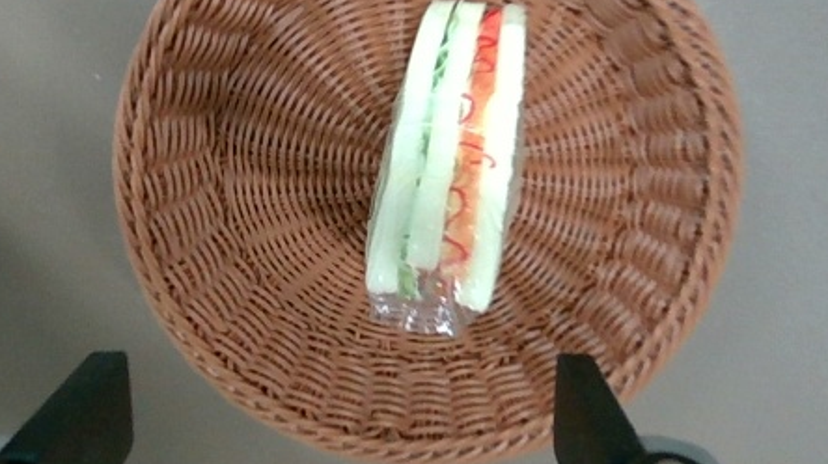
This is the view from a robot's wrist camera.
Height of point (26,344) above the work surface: 0.000 m.
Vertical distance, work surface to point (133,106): 0.052 m.
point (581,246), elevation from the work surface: 0.017 m.
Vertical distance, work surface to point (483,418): 0.045 m.
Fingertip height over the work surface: 0.233 m.
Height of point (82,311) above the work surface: 0.000 m.
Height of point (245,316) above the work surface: 0.030 m.
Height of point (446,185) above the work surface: 0.105 m.
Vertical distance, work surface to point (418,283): 0.130 m.
